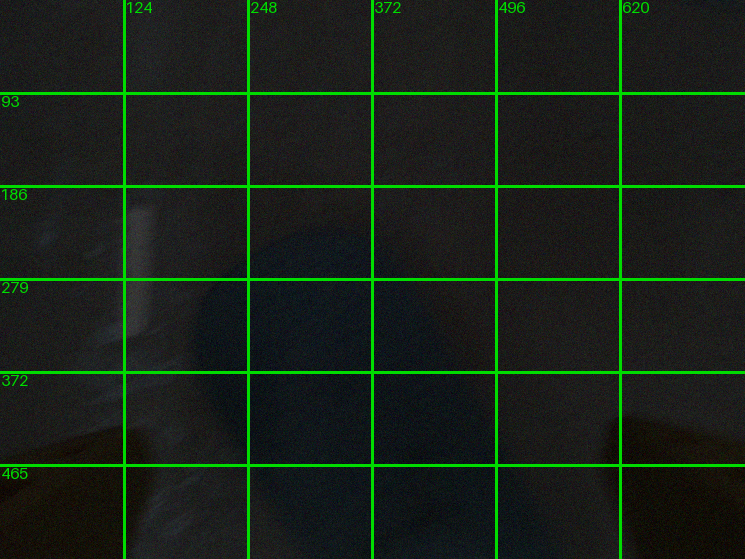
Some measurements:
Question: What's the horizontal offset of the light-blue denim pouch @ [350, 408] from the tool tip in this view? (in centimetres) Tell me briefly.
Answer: About 0.5 centimeters left.

